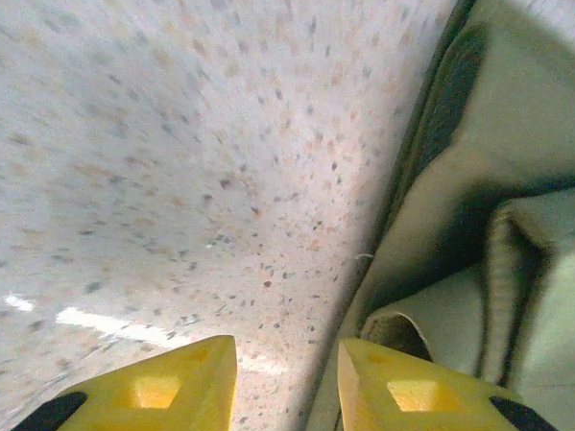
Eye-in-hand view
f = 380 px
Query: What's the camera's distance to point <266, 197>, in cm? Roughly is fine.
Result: 12 centimetres
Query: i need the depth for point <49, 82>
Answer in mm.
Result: 90 millimetres
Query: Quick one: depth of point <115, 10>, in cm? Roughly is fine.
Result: 9 centimetres
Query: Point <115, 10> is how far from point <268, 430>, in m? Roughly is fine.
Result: 0.15 metres
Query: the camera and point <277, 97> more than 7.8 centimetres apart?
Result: Yep
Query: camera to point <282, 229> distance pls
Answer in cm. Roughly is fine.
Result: 12 centimetres
